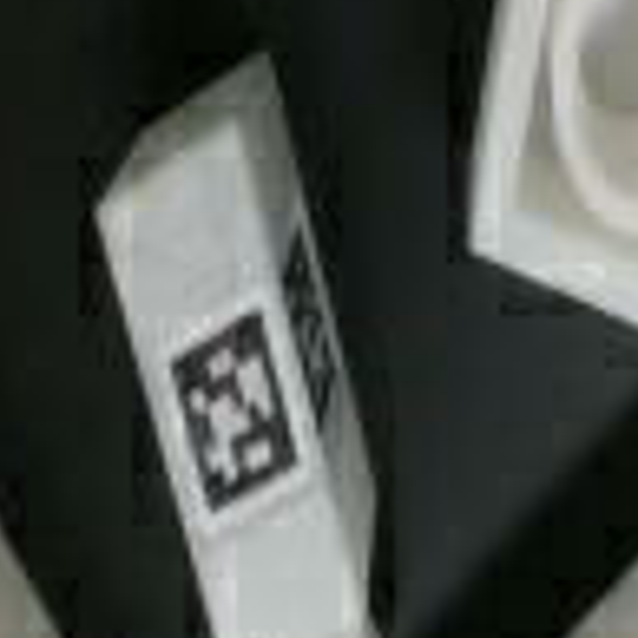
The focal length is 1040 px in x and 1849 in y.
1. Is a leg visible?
yes
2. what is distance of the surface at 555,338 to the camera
21.9 cm
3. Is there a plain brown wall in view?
no
